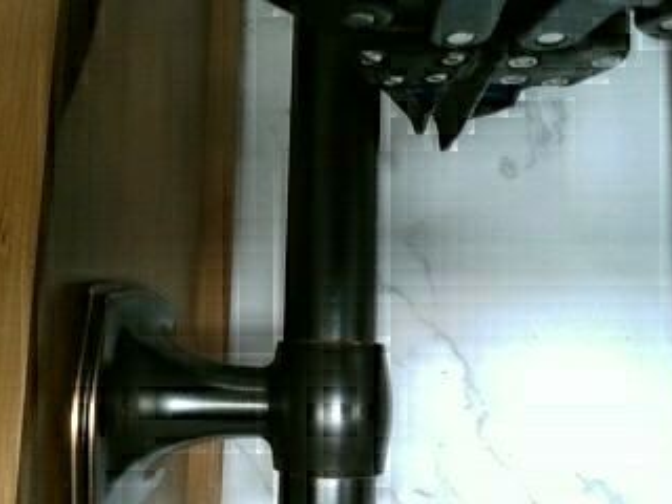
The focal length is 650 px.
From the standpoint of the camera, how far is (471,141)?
232 mm

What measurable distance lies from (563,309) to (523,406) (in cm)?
3.5

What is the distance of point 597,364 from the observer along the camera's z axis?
0.218 metres

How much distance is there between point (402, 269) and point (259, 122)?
74 millimetres

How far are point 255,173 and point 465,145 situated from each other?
0.076m

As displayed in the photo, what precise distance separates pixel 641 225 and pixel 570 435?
0.242 ft

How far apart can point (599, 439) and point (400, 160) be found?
114 millimetres

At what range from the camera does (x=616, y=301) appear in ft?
0.722

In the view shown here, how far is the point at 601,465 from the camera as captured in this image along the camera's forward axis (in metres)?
0.214

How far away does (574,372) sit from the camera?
21.9 centimetres

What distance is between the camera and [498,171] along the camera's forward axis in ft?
0.754

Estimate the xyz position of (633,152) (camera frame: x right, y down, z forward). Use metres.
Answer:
(0.101, -0.034, 0.225)

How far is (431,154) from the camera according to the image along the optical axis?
232 millimetres

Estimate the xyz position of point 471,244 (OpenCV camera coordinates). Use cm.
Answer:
(4.7, -0.3, 22.7)

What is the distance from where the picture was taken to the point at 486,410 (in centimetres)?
22.0

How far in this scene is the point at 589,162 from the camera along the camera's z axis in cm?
22.7

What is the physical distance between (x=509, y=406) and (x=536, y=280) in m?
0.043

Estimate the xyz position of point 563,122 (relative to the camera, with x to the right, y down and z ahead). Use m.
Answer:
(0.079, -0.045, 0.230)
